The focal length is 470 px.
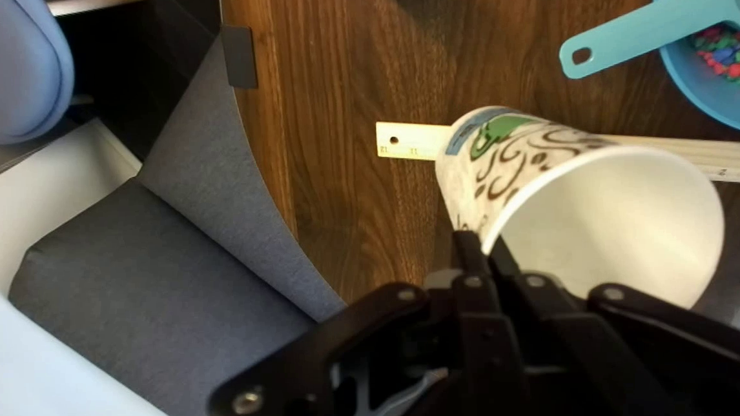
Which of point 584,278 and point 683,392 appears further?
point 584,278

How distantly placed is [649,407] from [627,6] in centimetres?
30.9

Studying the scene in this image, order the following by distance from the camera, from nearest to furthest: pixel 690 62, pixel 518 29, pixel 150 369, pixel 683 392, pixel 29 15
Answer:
pixel 683 392 → pixel 690 62 → pixel 518 29 → pixel 29 15 → pixel 150 369

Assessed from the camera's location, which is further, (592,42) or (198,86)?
(198,86)

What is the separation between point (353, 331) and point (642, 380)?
57mm

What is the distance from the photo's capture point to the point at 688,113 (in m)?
0.327

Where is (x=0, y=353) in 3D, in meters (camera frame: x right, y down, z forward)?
(-1.063, 0.420, 1.404)

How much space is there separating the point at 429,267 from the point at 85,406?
4.921 feet

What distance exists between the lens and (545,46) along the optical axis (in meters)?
0.331

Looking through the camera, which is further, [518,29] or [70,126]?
[70,126]

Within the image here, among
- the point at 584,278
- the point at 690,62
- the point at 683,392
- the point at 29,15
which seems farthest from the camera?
the point at 29,15

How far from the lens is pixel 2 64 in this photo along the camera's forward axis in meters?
1.280

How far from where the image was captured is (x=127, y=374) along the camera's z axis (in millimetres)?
1453

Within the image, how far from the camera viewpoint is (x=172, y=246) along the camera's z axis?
1.407 meters

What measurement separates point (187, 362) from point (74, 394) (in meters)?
0.415

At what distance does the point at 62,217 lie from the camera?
1.667 m

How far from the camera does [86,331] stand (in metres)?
1.417

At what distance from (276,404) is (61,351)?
69.04 inches

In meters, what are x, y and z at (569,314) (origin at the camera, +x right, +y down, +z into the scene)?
(0.045, 0.024, 0.105)

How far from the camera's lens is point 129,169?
191.9cm

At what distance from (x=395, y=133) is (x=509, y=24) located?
120 millimetres

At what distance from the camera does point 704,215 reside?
0.163 metres

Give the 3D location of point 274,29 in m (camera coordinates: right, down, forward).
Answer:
(-0.075, -0.142, 0.381)
